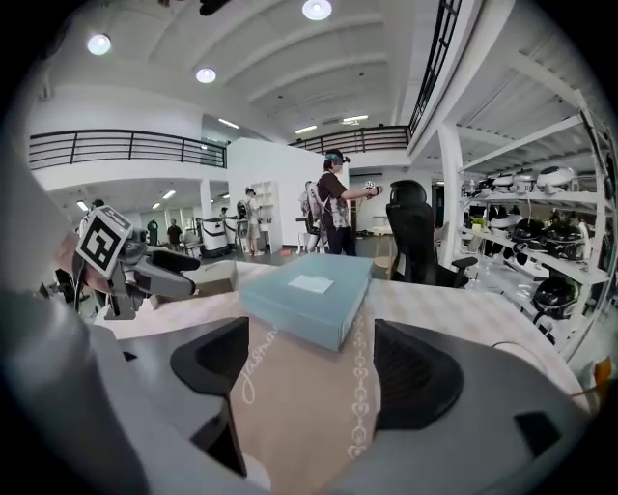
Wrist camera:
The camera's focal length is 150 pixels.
Operator: How much distance lies between the spot at (317, 314) and the spot at (186, 209), point to point? Give it in inches.
Robot: ~435.7 inches
Operator: Is the spot at (237, 289) nearer to the camera than the spot at (238, 251), or the other way round?
Robot: the spot at (237, 289)
Operator: If I drew a straight line from the spot at (237, 289) to the spot at (289, 363), how long would it be? Give it in inches.
Robot: ~11.8 inches
Operator: Which of these is closer to the viewer: the spot at (186, 209) or the spot at (317, 314)?
Robot: the spot at (317, 314)
Operator: Judge whether the spot at (289, 363) lies more than 10 inches away from the camera.
Robot: no
Operator: Depth estimate for the spot at (406, 214), please. Give it in inches.
Robot: ~32.1 inches
